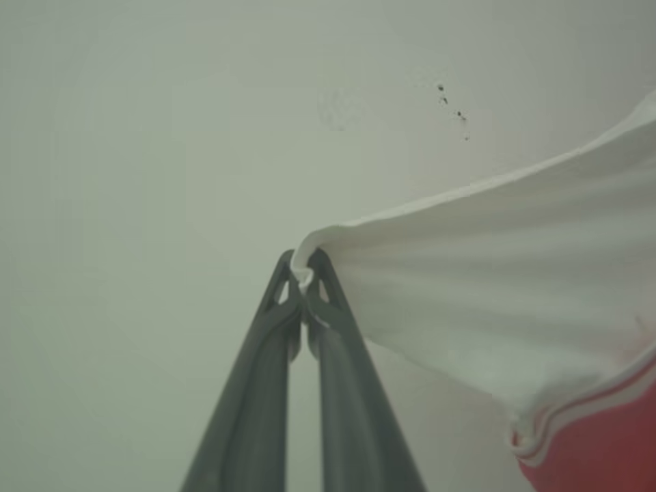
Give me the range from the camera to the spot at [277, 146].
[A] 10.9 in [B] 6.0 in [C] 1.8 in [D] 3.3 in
[A] 10.9 in
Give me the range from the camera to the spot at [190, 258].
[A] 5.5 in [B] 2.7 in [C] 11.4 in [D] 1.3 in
[C] 11.4 in
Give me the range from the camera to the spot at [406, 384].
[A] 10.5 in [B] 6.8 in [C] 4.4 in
[A] 10.5 in
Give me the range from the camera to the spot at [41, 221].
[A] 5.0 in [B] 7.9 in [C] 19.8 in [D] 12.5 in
[D] 12.5 in
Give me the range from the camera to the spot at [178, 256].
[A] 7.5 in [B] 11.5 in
[B] 11.5 in
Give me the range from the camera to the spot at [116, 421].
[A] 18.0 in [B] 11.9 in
[B] 11.9 in
